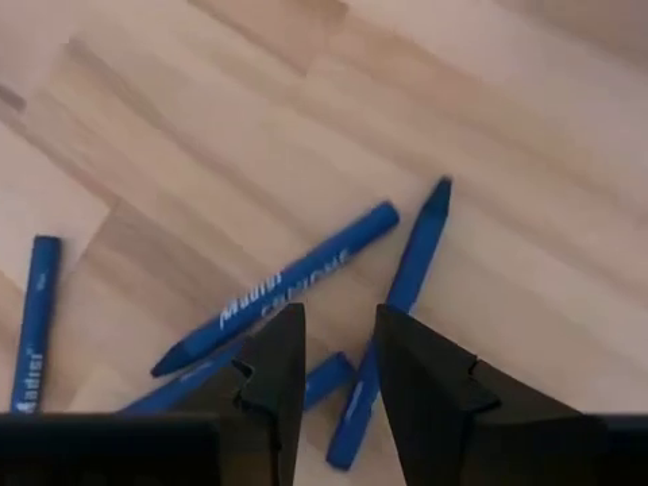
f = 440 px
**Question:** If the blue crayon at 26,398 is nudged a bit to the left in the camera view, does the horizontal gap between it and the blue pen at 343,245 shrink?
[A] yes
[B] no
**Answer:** B

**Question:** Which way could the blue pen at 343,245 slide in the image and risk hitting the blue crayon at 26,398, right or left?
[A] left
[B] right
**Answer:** A

